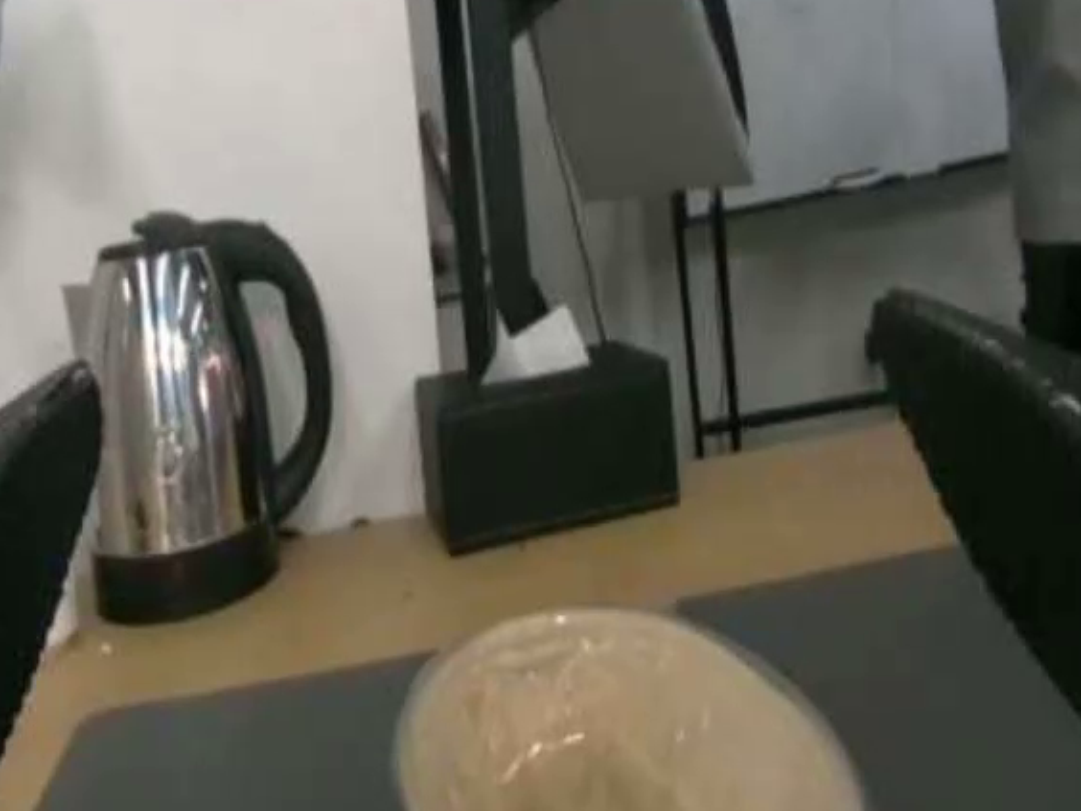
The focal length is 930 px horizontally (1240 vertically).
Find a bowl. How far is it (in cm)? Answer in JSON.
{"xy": [637, 783], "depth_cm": 37.0}
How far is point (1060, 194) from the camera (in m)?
1.196
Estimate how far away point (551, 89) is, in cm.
208.4
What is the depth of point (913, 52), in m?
2.644
